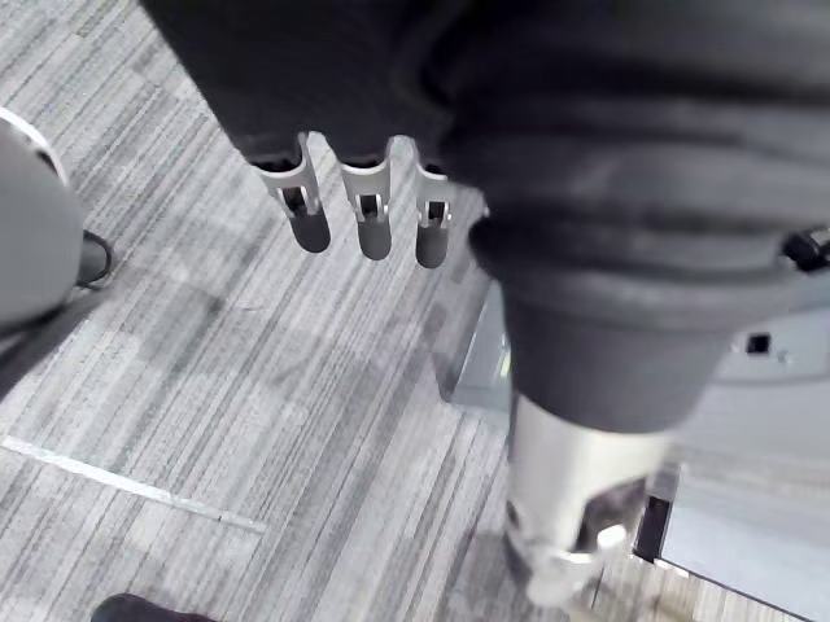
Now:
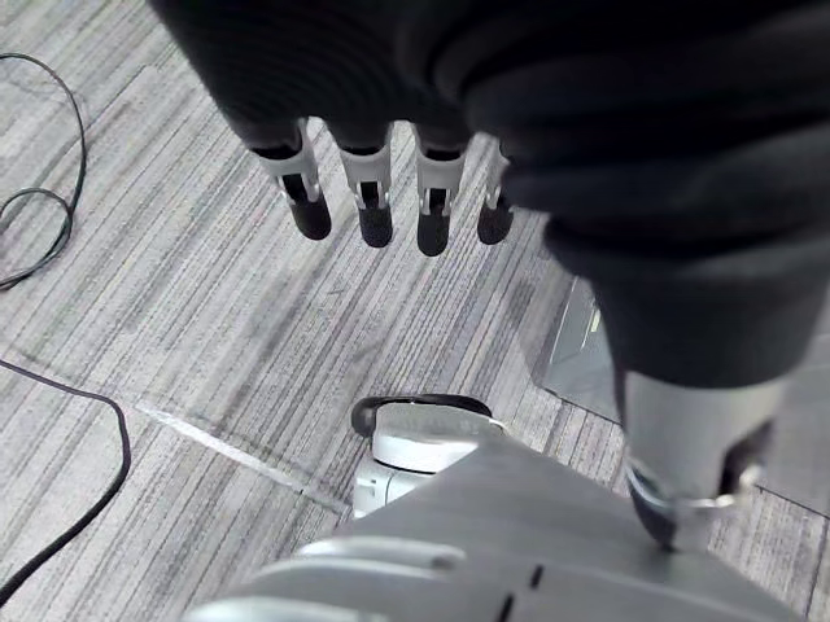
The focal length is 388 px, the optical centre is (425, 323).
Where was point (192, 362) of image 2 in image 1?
[75, 389]
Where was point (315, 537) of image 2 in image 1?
[237, 558]
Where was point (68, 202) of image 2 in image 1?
out of view
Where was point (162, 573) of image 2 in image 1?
[65, 619]
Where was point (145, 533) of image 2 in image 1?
[37, 582]
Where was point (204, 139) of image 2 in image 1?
[67, 93]
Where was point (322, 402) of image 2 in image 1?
[240, 427]
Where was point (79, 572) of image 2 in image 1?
out of view
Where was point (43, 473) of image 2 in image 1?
out of view
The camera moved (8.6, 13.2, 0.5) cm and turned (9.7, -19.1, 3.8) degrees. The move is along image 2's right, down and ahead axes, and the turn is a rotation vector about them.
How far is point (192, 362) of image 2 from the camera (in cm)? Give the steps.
In image 1: (75, 389)
Lens distortion: small
With the camera's turn undone = (75, 389) rotated by (-9.7, 19.1, -3.8) degrees = (258, 455)
Disparity in y = 455 - 362 = 93 px
Pixels from centre = 455 - 323 = 132 px
Depth = (focal length × move down - pixels from centre × move ahead) / disparity = (388 × 13.2 - 132 × 0.5) / 93 = (5121.6 - 66) / 93 = 5055.6 / 93 = 54.4 cm
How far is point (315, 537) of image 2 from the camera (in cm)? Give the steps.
In image 1: (237, 558)
Lens distortion: small
With the camera's turn undone = (237, 558) rotated by (-9.7, 19.1, -3.8) degrees = (384, 638)
Disparity in y = 638 - 537 = 101 px
Pixels from centre = 638 - 323 = 315 px
Depth = (focal length × move down - pixels from centre × move ahead) / disparity = (388 × 13.2 - 315 × 0.5) / 101 = (5121.6 - 157.5) / 101 = 4964.1 / 101 = 49.1 cm
